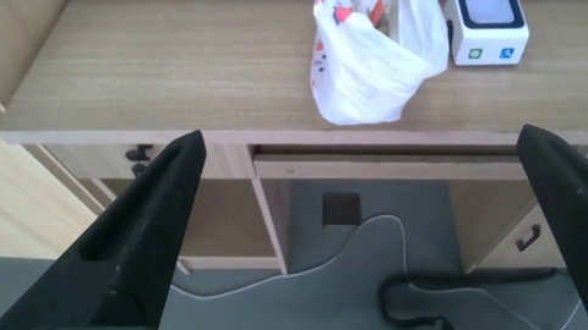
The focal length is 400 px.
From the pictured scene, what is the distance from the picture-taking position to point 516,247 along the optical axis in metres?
0.799

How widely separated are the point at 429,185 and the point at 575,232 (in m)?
1.071

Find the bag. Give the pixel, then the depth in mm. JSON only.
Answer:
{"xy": [359, 66], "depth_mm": 366}

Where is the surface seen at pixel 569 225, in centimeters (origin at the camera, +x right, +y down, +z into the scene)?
(7.0, 1.5, 9.8)

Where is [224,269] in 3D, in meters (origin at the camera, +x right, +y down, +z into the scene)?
(-0.170, 0.262, 1.023)

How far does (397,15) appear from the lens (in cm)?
47.5

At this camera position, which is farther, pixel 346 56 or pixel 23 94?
pixel 23 94

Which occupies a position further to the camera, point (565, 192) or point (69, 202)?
point (69, 202)

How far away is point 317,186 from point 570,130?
2.434 feet

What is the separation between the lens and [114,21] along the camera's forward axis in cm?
57.6

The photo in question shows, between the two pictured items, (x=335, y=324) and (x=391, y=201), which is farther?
(x=391, y=201)

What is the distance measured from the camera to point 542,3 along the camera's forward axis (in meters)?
0.564

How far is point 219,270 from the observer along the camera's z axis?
1025mm

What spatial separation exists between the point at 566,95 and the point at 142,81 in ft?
1.702

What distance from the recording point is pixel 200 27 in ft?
1.839

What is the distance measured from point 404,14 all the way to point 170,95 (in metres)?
0.294

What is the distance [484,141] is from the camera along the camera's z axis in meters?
0.454

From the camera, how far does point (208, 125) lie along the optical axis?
0.464m
